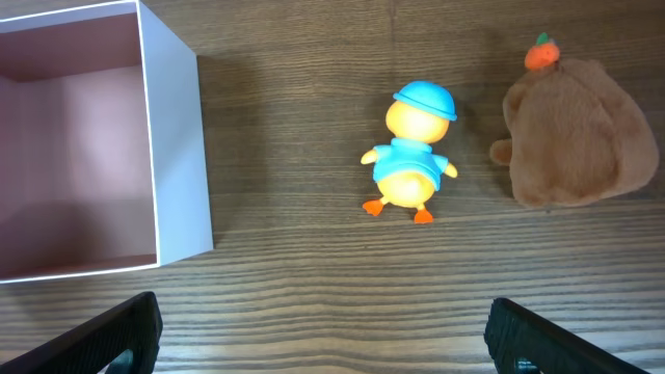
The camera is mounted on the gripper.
[request] Which edge of the image, left or right, is the gripper closer to than the brown plush is?
[reply] left
[request] With x growing to the right, is centre_x minus the brown plush's x greater than zero?
[reply] no
